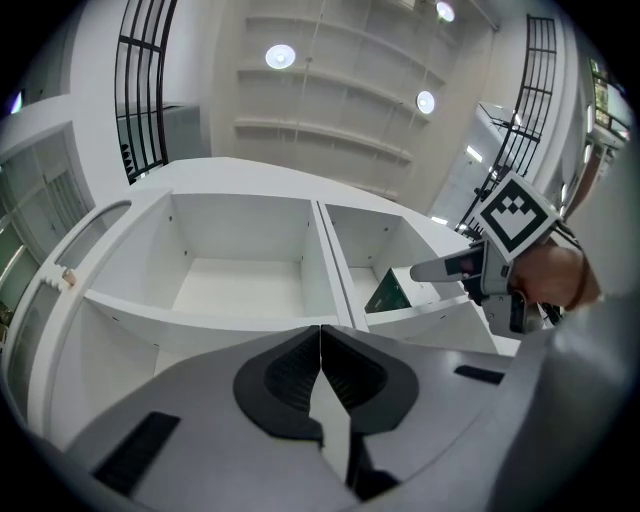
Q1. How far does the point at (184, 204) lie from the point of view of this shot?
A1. 12.4 inches, roughly.

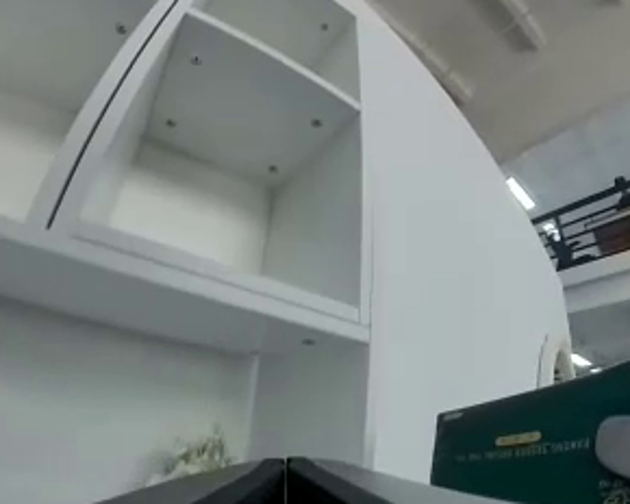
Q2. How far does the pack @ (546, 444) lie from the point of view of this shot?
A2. 5.3 inches, roughly.

